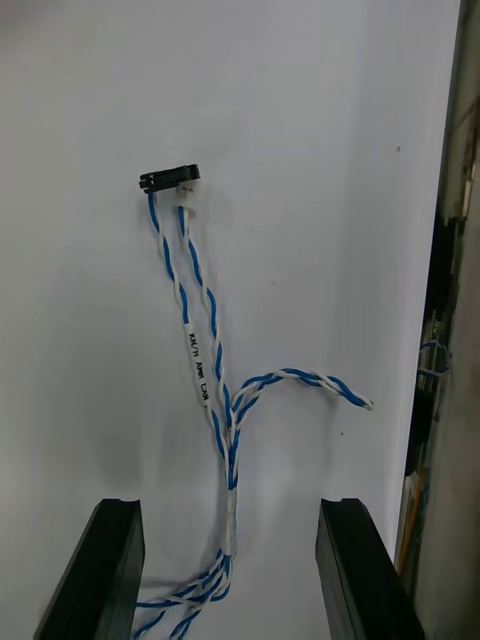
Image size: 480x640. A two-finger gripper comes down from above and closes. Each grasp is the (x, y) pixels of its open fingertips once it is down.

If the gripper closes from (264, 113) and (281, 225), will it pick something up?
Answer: No

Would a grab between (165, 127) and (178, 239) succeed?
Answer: Yes

